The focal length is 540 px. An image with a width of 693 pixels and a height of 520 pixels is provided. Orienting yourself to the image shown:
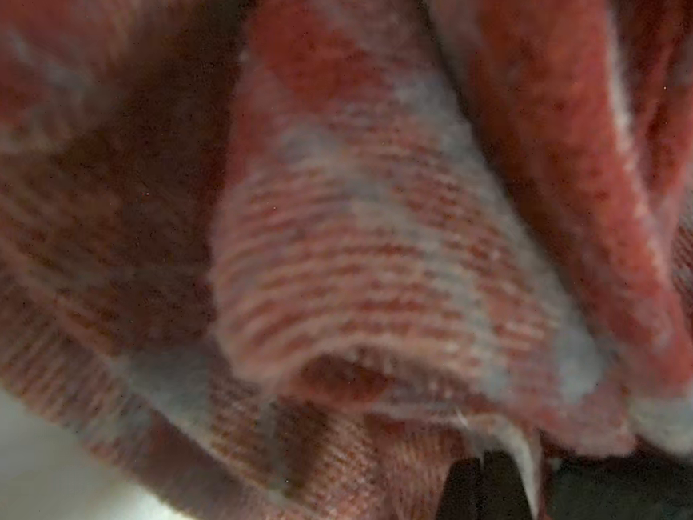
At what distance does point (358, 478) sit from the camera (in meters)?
0.109

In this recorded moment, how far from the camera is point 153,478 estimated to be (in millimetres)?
106

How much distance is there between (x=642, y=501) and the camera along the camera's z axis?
82 mm

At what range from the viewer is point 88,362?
0.310ft

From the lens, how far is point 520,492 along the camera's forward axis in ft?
0.268

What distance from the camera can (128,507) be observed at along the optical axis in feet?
0.372
